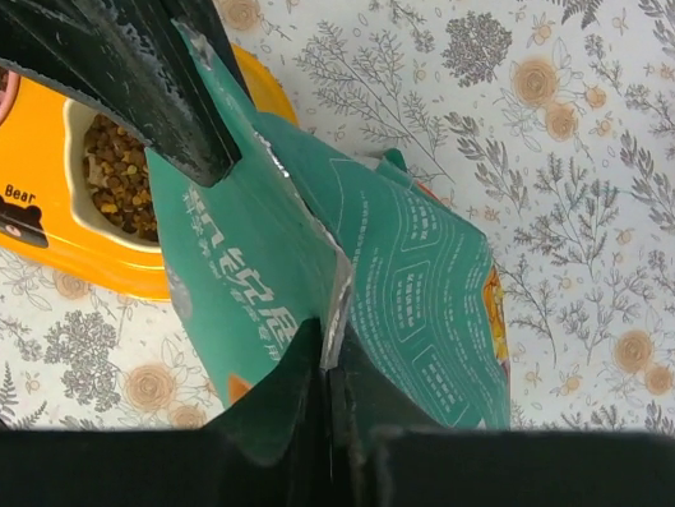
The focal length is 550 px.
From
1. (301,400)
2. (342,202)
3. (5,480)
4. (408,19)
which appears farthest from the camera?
(408,19)

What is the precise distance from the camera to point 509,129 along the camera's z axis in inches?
18.64

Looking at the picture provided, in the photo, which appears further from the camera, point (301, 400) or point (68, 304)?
point (68, 304)

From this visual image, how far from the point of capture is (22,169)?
1.245 feet

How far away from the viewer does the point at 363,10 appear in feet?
1.46

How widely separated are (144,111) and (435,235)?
0.15 metres

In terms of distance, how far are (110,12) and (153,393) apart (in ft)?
1.34

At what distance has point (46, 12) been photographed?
10.5cm

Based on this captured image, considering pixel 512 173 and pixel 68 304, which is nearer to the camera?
pixel 68 304

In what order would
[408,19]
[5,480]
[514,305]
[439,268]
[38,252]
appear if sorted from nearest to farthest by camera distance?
[5,480]
[439,268]
[38,252]
[408,19]
[514,305]

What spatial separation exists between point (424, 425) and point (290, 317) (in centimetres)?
7.7

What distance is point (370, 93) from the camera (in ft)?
1.49

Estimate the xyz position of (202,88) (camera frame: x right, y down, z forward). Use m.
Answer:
(-0.027, -0.032, 0.108)

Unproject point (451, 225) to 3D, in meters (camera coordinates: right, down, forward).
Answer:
(0.049, -0.012, 0.242)

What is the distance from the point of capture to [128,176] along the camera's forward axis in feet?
1.28

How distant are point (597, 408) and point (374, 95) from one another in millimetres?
351

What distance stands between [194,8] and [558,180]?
0.44 meters

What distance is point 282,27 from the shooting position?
1.437ft

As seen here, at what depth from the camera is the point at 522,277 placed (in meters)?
0.49

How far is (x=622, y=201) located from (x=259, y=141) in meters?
0.47

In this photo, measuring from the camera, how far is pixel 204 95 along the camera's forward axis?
10.9cm

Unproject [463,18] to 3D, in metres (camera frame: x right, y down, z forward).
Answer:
(0.104, -0.194, 0.458)

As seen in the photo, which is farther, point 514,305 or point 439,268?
point 514,305
